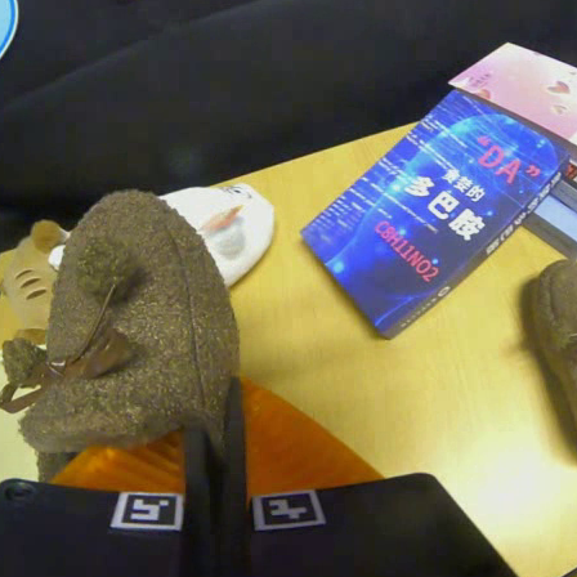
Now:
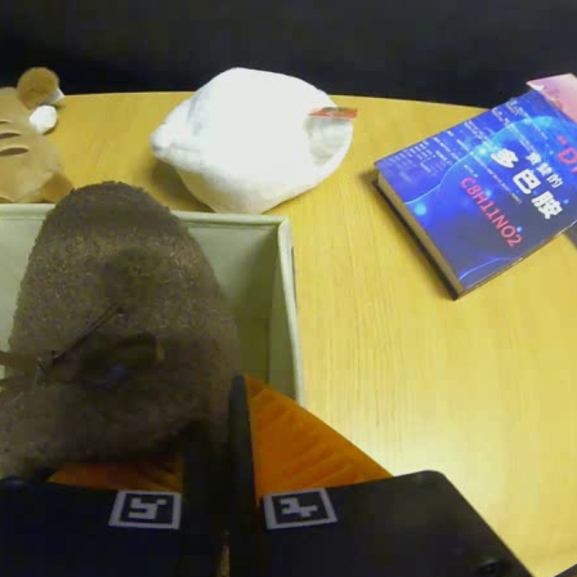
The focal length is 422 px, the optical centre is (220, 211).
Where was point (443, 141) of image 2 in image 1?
[359, 189]
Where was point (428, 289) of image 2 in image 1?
[363, 336]
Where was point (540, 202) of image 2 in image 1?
[459, 224]
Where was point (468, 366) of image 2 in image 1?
[409, 400]
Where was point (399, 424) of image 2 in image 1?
hidden
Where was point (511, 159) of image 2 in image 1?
[426, 185]
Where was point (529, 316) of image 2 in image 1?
[483, 337]
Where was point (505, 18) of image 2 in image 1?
[416, 20]
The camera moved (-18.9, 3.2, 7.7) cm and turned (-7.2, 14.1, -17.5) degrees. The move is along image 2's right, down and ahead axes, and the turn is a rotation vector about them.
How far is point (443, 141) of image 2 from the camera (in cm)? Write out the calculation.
Same point in image 1: (359, 189)
Lens distortion: too large to triangulate
Estimated depth: about 40.7 cm
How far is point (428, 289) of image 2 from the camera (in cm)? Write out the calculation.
Same point in image 1: (363, 336)
Lens distortion: too large to triangulate
Estimated depth: about 35.5 cm
